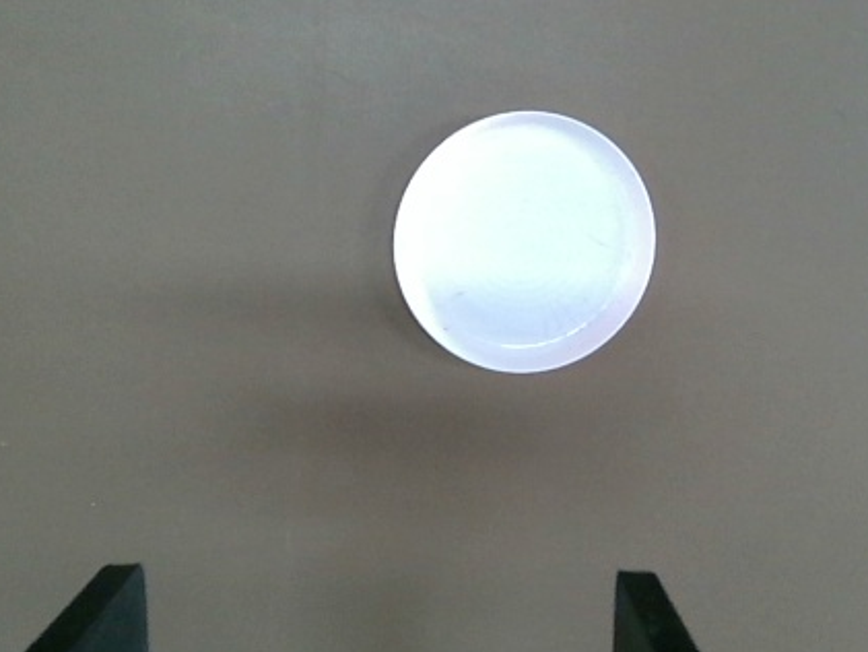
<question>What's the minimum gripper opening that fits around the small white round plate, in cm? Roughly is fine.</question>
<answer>Around 18 centimeters, I'd say.</answer>
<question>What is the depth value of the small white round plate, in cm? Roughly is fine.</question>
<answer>About 57 centimeters from the camera.</answer>
